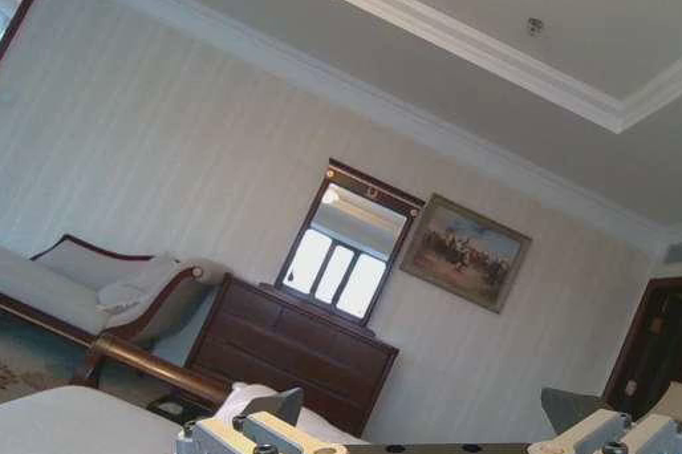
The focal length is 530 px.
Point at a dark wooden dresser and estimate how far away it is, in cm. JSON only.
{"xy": [270, 339], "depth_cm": 319.1}
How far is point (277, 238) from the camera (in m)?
3.688
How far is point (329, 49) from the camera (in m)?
3.416
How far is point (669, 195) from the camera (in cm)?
340.2
